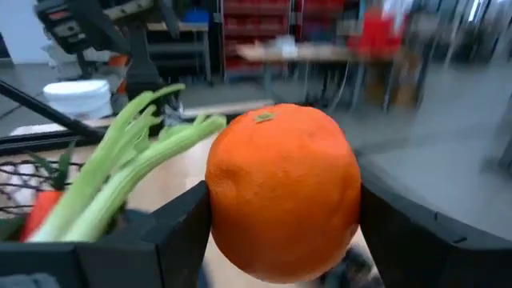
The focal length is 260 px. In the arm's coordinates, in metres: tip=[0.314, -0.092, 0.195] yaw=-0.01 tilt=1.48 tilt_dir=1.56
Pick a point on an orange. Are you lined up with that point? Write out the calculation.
Orange: pixel (285, 188)
Where the gripper would land if lowered vertically: (281, 188)
Offset right in the image ≈ -0.001 m
Offset up in the image ≈ -0.023 m
Image right, in the arm's axes = (cos(yaw), sin(yaw)) = (cos(-0.01), sin(-0.01)) = (1.000, -0.010)
Image up, in the arm's axes = (-sin(yaw), cos(yaw)) = (0.010, 1.000)
Move = offset right × image right + offset up × image up = -0.001 × (1.000, -0.010) + (-0.023) × (0.010, 1.000) = (-0.001, -0.023) m
Goal = tip + move = (0.314, -0.092) + (-0.001, -0.023) = (0.313, -0.115) m
Distance to move = √((-0.001)² + (-0.023)²) = 0.023 m
Lined up (within 0.02 m)? 0.023 ≥ 0.02, so no
